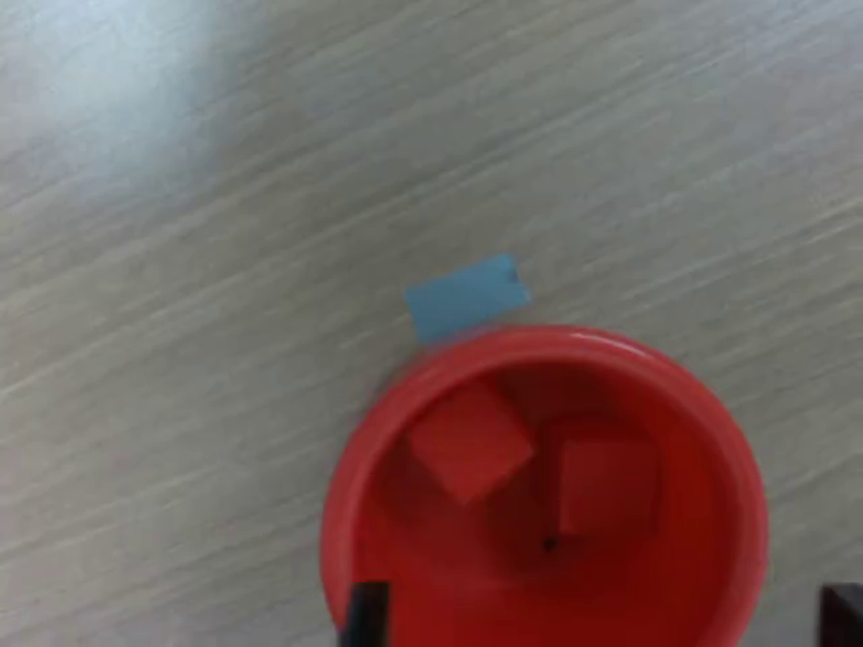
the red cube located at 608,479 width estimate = 26 millimeters
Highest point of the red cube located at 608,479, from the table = 31 millimeters
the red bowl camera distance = 244 millimeters
